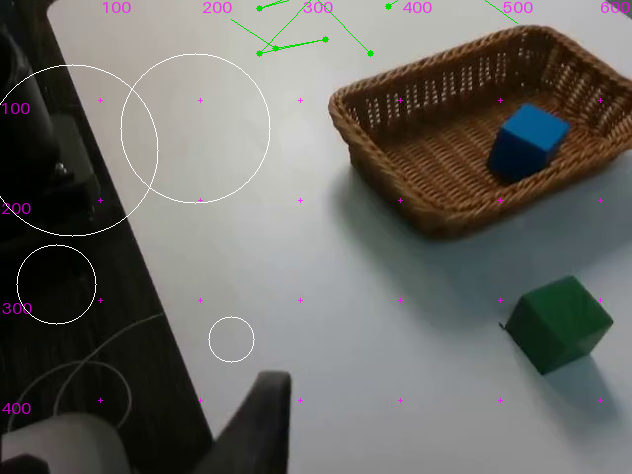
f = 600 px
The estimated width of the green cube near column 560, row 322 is 0.068 metres.
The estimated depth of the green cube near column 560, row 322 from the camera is 0.449 metres.
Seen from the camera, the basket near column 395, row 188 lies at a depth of 0.514 metres.
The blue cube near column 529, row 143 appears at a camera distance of 0.554 metres.
